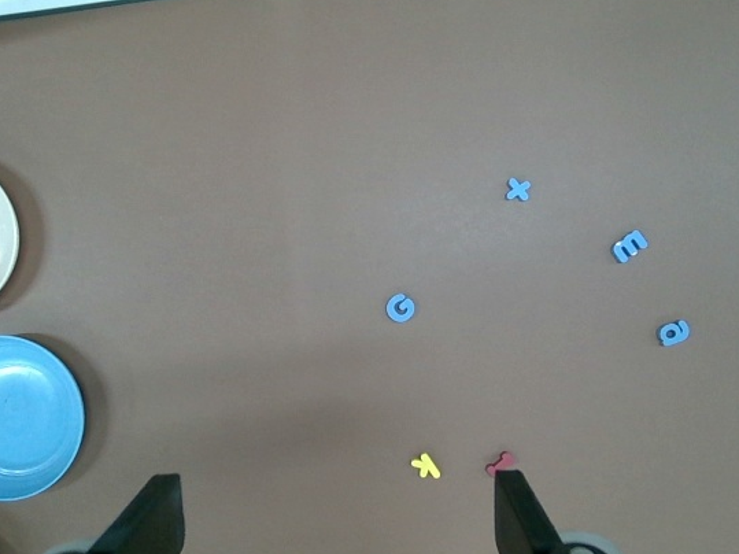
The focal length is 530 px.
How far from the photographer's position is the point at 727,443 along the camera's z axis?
0.606m

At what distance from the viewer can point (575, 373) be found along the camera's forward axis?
24.24 inches

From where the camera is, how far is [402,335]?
626 mm

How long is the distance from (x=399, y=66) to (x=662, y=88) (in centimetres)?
30.4

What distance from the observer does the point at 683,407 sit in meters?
0.609

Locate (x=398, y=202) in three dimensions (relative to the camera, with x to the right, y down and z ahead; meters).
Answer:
(0.034, -0.087, 0.625)

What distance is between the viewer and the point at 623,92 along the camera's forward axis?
2.003ft

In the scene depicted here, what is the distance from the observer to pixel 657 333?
0.610 metres

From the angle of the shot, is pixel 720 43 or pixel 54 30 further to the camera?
pixel 54 30

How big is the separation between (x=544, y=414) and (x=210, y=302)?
0.419 meters

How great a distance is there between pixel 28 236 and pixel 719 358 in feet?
2.753

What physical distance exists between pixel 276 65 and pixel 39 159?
31.3 cm

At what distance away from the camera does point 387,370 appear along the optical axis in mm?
627

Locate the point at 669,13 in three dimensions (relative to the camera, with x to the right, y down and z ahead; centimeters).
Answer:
(34.4, -30.3, 60.7)

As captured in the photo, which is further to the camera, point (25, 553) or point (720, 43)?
point (25, 553)

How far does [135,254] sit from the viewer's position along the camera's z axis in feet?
2.109

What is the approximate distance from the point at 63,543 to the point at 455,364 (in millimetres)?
535

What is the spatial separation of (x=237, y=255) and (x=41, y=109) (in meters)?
0.302

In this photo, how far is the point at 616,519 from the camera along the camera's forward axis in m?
0.614

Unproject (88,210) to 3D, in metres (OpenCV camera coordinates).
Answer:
(-0.342, -0.081, 0.646)
